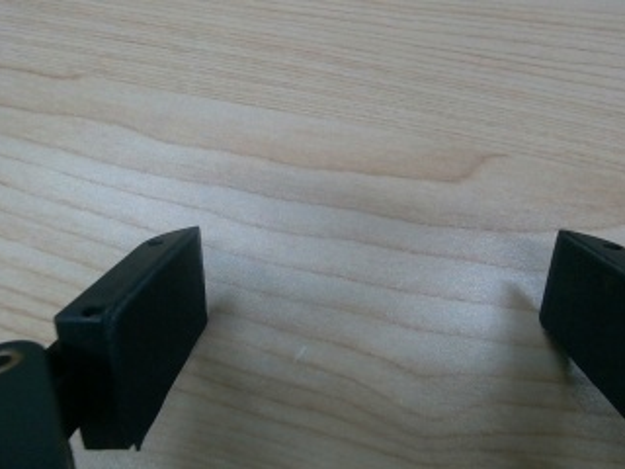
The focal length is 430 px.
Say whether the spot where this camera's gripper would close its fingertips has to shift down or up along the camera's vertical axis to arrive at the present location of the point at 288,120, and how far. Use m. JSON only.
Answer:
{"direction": "up", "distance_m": 0.049}

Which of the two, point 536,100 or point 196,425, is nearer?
point 196,425

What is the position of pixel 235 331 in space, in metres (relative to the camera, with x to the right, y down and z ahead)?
(-0.023, 0.029, 0.128)

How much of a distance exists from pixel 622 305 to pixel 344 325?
71 mm

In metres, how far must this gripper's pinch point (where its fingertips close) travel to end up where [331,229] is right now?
0.028

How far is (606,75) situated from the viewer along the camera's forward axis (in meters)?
0.151

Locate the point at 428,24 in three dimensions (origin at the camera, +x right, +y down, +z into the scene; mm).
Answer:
(46, -83, 166)

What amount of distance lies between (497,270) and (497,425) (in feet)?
0.145

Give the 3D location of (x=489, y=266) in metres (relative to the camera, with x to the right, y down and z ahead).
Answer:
(0.055, 0.010, 0.129)

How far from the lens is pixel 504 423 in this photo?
0.114 metres

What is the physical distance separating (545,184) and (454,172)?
0.030 metres

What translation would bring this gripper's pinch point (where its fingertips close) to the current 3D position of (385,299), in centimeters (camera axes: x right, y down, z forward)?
(0.8, 1.1, 1.6)

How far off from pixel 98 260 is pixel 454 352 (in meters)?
0.114

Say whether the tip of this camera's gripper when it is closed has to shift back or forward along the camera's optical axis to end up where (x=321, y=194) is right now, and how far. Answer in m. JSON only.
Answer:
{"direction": "forward", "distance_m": 0.028}

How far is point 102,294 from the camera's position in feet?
0.234

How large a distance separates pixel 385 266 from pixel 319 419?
48 millimetres

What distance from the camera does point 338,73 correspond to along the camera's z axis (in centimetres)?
15.9

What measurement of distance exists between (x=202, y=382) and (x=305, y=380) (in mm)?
30

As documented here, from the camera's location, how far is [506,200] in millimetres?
135

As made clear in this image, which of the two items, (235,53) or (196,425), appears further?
(235,53)

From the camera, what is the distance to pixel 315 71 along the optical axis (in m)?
0.159

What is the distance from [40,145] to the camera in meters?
0.154

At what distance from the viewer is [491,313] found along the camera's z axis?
12.4 centimetres

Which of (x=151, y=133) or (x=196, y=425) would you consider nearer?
(x=196, y=425)

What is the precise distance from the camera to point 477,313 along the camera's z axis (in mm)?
124
